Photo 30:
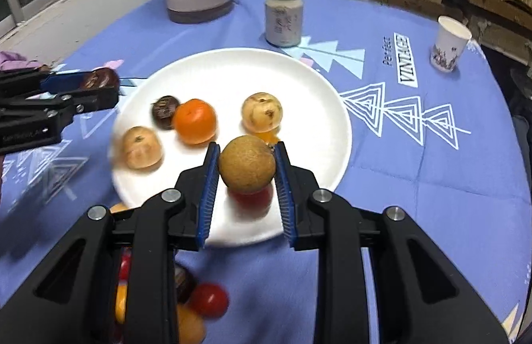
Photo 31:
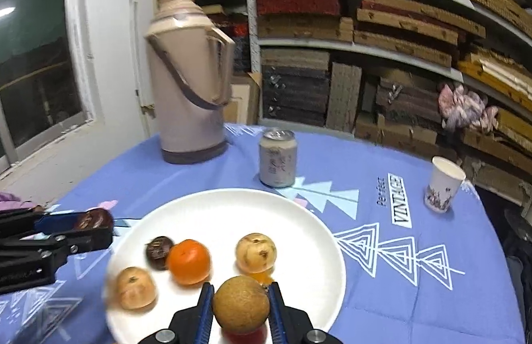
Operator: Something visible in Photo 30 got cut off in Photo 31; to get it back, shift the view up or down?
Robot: Down.
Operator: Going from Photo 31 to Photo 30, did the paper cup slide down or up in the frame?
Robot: Up.
